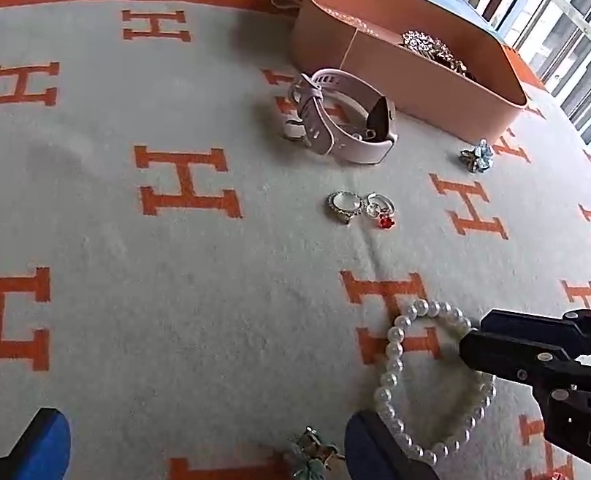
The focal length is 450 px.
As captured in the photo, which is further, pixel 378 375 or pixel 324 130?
pixel 324 130

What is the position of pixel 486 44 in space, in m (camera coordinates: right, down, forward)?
(0.181, -0.180, 0.358)

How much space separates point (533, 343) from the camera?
0.173 meters

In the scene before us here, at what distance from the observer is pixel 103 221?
184 mm

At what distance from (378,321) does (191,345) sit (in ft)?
0.280

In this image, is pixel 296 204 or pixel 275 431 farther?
pixel 296 204

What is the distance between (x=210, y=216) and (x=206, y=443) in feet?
0.331

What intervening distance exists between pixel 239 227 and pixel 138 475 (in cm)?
11.6

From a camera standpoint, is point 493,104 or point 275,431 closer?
point 275,431

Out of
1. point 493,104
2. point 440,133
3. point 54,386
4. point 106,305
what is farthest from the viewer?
point 440,133

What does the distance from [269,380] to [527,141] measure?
32.1 cm

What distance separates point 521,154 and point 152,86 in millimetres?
285

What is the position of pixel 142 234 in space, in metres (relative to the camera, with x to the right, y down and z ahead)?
(-0.066, -0.003, 0.187)

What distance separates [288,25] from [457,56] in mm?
164

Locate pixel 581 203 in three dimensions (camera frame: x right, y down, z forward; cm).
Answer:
(25.6, -4.1, 33.9)

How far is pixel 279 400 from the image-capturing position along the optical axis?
0.546ft

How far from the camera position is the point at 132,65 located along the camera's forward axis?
0.249 meters

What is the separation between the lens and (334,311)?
19.6cm

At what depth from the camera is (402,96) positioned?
0.293 metres

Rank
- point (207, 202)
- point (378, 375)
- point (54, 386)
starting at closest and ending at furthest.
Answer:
point (54, 386), point (378, 375), point (207, 202)

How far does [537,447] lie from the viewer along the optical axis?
0.195 meters

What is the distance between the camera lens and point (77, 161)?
198mm

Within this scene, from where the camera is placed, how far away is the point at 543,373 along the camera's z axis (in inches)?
5.99
